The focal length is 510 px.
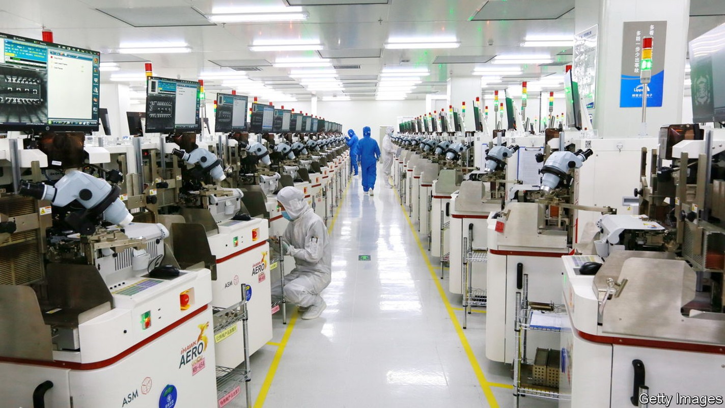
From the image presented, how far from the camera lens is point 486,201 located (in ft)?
17.3

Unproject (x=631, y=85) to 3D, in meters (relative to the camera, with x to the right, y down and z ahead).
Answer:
(2.48, -1.09, 4.70)

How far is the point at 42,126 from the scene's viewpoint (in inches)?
92.7

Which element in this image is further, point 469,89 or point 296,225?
point 469,89

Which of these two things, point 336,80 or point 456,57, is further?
point 336,80

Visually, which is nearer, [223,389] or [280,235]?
[223,389]

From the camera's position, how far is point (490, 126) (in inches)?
725

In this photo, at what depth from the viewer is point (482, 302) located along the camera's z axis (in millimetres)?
5094

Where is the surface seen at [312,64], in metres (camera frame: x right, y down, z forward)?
(-1.21, -3.36, 12.28)

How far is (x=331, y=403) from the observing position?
3707 millimetres

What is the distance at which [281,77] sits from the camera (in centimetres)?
1477

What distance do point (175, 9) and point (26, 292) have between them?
574 centimetres

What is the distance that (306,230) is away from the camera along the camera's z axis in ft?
17.4

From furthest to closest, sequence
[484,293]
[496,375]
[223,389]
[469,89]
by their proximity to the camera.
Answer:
[469,89], [484,293], [496,375], [223,389]

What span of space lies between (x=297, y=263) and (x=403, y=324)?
52.1 inches

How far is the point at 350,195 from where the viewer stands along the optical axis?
15375 millimetres

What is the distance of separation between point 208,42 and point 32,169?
24.3 ft

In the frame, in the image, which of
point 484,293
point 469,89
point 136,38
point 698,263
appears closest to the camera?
point 698,263

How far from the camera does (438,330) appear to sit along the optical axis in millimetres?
5066

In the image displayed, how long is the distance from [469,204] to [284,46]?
5.79 m

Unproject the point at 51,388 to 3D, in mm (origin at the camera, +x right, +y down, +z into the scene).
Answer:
(-1343, 798, 2199)

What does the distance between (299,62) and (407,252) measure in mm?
5799

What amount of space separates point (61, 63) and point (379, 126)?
26.3 m
